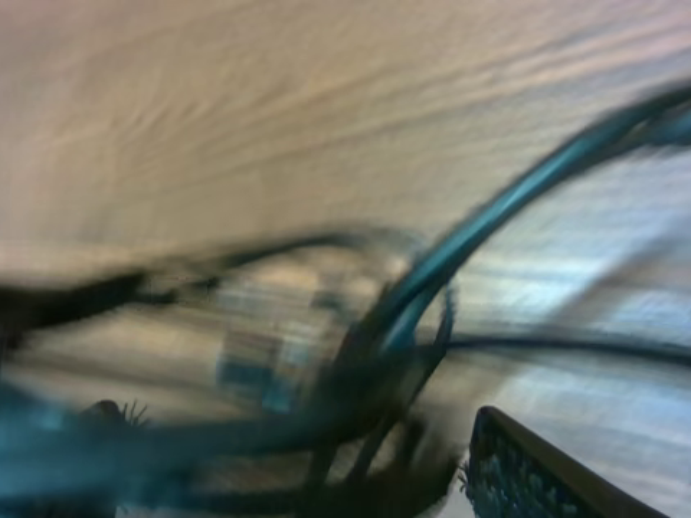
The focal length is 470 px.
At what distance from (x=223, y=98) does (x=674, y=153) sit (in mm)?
279

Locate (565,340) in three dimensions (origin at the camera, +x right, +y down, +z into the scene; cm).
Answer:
(9.4, 3.5, 21.1)

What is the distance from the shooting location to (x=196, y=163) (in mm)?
338

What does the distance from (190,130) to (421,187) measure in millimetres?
195

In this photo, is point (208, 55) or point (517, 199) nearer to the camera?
point (517, 199)

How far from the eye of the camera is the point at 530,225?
0.230m

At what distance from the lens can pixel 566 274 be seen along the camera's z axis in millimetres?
218

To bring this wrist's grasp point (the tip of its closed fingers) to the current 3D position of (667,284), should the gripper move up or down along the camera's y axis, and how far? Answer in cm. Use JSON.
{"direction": "up", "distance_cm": 2.4}

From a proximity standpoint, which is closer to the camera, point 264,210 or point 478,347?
point 478,347

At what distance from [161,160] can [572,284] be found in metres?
0.296

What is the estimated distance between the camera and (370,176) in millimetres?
273

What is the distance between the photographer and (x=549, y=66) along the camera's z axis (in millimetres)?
248

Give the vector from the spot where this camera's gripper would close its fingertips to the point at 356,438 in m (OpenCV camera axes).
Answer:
(0.014, 0.055, 0.140)

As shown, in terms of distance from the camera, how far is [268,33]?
34.4cm

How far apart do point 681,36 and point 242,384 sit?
11.03 inches

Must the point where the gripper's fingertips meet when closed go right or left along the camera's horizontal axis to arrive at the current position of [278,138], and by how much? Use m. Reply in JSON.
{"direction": "left", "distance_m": 0.037}

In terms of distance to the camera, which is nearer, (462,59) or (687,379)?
(687,379)

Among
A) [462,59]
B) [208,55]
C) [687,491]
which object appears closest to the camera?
[687,491]

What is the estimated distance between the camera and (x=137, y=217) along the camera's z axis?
0.350 metres

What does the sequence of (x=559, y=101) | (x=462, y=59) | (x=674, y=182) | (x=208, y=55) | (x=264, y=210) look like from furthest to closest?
1. (x=208, y=55)
2. (x=264, y=210)
3. (x=462, y=59)
4. (x=559, y=101)
5. (x=674, y=182)

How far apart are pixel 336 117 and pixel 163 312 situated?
0.573ft

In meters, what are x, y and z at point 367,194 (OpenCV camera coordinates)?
(0.012, -0.037, 0.270)

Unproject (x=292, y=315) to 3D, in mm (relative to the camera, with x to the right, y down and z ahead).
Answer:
(-31, 33, 269)

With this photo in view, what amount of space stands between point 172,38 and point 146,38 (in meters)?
0.038

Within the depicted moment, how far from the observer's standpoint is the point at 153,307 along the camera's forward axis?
0.317 meters

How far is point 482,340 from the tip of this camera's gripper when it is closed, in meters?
0.148

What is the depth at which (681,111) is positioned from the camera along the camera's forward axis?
0.712ft
